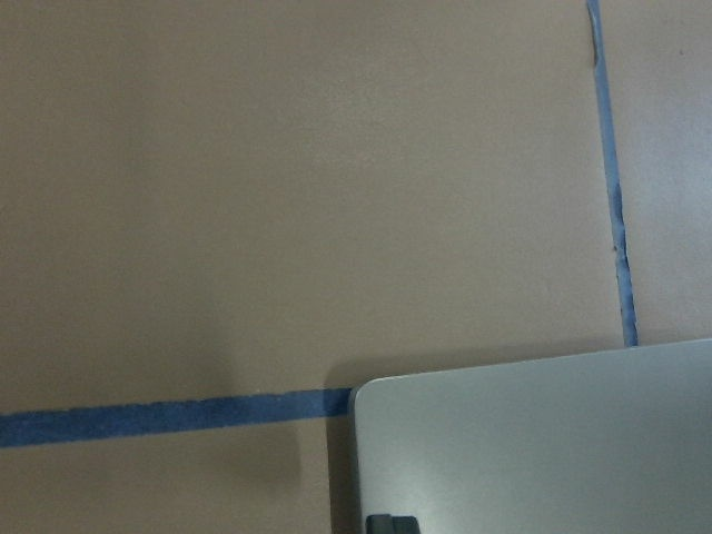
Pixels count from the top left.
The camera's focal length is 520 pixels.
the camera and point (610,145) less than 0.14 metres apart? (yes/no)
No.
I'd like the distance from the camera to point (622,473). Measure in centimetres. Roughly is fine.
~24 centimetres.
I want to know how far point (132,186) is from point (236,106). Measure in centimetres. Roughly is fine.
~5 centimetres.
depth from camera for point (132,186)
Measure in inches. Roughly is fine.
~7 inches.
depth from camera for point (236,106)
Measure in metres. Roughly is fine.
~0.19 metres.
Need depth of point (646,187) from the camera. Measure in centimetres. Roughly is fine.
~28 centimetres.
